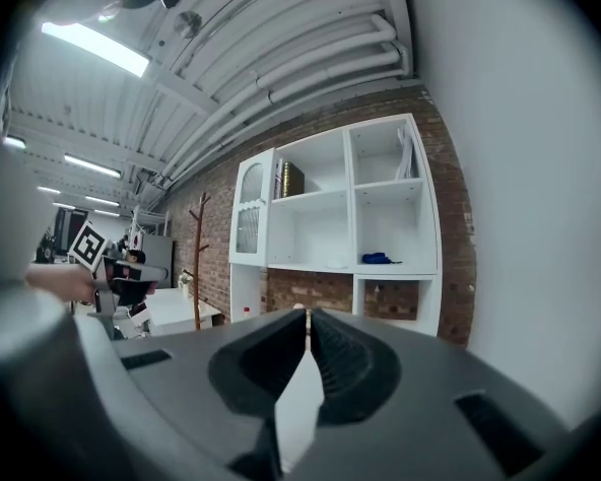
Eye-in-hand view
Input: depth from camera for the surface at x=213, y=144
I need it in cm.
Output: 152.9
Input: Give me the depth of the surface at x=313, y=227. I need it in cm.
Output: 89.2
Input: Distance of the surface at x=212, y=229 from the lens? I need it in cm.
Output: 159.4
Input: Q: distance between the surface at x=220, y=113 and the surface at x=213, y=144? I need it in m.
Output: 0.581
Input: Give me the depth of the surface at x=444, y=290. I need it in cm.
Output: 57.9
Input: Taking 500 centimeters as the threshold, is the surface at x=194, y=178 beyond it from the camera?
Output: No
